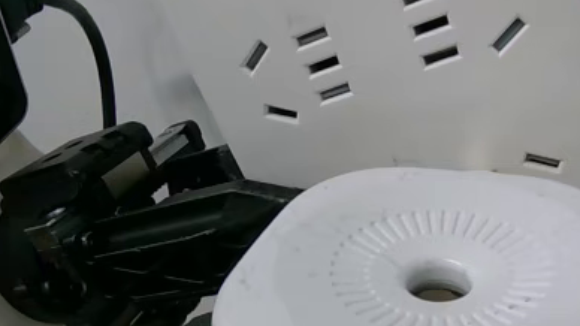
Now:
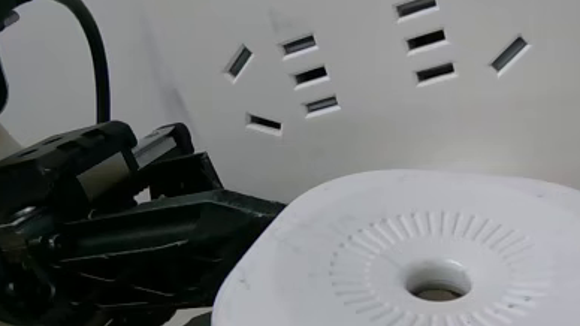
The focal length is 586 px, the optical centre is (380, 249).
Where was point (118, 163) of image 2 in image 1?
[138, 162]
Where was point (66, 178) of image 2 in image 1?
[92, 179]
